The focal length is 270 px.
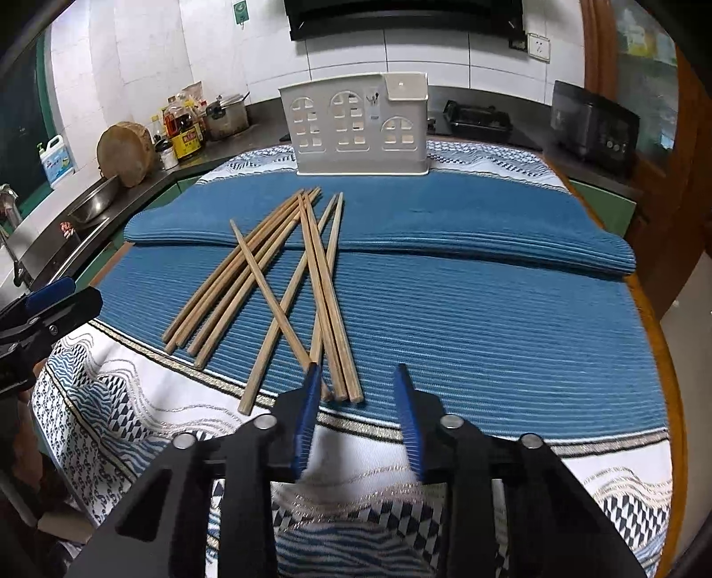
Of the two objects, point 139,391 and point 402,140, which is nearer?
point 139,391

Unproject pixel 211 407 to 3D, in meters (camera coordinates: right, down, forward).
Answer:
(-0.093, 0.069, 0.152)

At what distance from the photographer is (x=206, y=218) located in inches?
12.27

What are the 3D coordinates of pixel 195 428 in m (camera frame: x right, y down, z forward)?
(-0.103, 0.082, 0.142)

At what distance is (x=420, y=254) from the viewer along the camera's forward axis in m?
0.229

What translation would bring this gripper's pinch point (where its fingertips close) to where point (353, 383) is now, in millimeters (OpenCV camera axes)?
(-2, 7, 13)

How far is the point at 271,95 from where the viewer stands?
3.104 feet

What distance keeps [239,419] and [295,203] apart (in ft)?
0.776

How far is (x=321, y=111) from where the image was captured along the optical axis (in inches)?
11.35

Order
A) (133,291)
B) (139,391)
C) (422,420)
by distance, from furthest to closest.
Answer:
1. (133,291)
2. (139,391)
3. (422,420)

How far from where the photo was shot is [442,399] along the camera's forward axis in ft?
0.470

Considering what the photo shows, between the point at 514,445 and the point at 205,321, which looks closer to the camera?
the point at 514,445

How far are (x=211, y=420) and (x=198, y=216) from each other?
0.938 ft

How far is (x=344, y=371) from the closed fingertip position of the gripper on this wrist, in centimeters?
2.0

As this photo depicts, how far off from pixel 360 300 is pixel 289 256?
3.50 inches

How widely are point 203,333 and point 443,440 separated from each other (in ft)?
0.613

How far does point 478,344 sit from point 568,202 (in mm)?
282

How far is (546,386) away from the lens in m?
0.135

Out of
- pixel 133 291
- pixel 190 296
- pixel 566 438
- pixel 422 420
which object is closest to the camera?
pixel 422 420

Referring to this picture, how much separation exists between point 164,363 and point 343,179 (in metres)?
0.303

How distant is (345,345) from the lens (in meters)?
0.159

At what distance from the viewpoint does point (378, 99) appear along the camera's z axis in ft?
0.855

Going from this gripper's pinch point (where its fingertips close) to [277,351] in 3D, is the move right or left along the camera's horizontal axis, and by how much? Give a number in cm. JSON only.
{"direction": "left", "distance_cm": 5.3}

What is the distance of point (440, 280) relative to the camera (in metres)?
0.205

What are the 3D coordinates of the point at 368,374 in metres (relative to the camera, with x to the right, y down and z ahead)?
(0.008, 0.043, 0.160)

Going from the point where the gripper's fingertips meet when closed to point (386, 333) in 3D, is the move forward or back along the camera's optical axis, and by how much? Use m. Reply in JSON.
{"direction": "forward", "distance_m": 0.050}

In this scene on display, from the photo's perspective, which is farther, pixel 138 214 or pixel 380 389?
pixel 138 214
